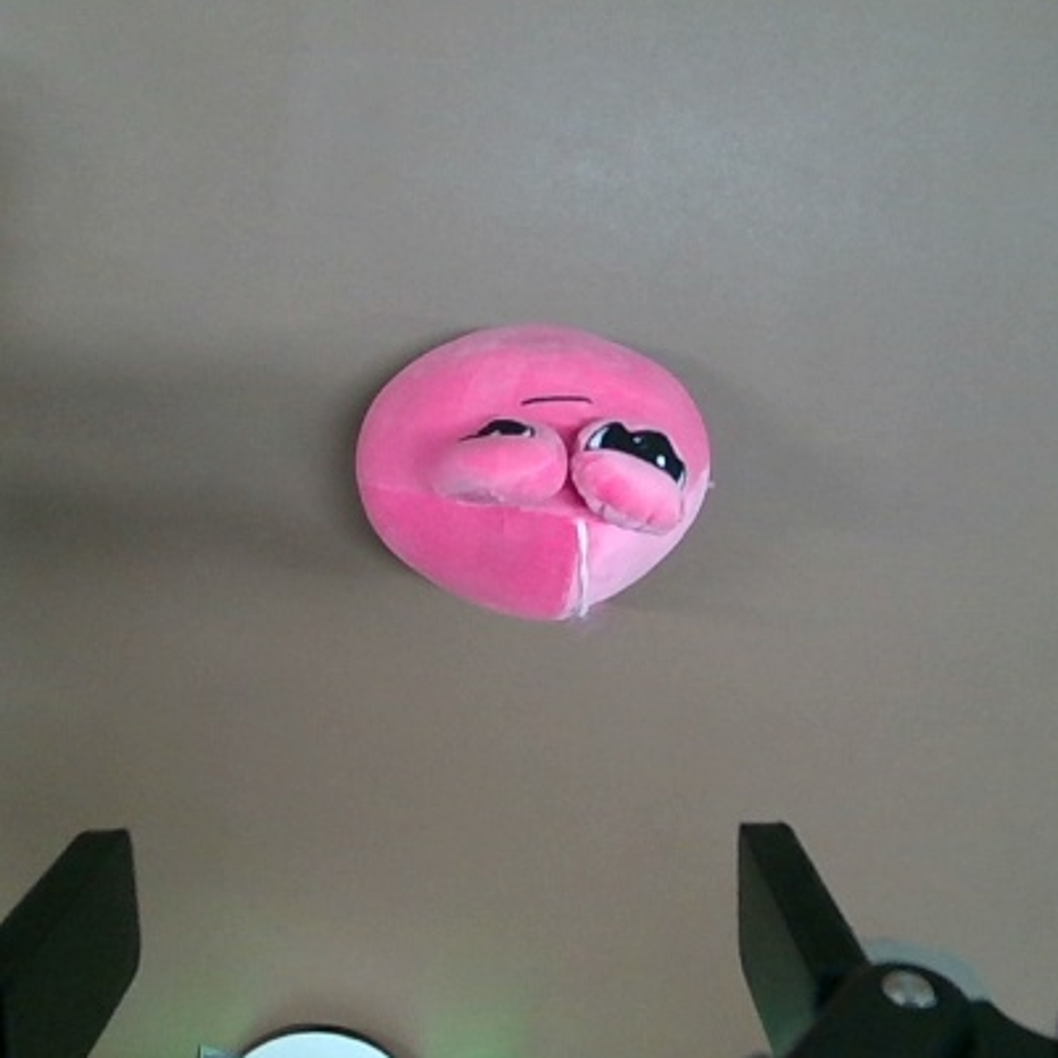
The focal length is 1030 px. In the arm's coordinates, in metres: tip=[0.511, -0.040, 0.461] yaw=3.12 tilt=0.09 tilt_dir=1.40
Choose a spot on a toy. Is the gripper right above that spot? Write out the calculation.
Toy: at (536, 505)
Where the gripper would land: (481, 485)
Error right in the picture: about 0.024 m
Error up in the picture: about -0.016 m
Picture right, in the arm's axes = (cos(yaw), sin(yaw)) = (cos(3.12), sin(3.12)) = (-1.000, 0.022)
Picture up, in the arm's axes = (-sin(yaw), cos(yaw)) = (-0.022, -1.000)
Move = error right * picture right + error up * picture up = 0.024 * (-1.000, 0.022) + (-0.016) * (-0.022, -1.000) = (-0.024, 0.017) m
New position = tip + move = (0.511, -0.040) + (-0.024, 0.017) = (0.487, -0.023) m
Length of the move = sqrt((-0.024)^2 + 0.017^2) = 0.029 m
Lined up (within 0.02 m)? 0.029 >= 0.02, so no
